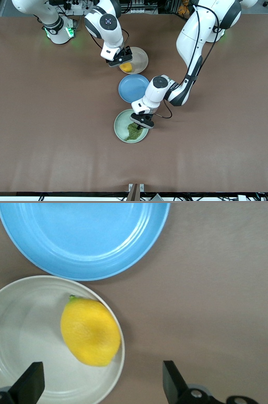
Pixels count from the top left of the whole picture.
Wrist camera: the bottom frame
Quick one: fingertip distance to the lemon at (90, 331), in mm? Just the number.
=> 60
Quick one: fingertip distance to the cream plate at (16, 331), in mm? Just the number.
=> 163
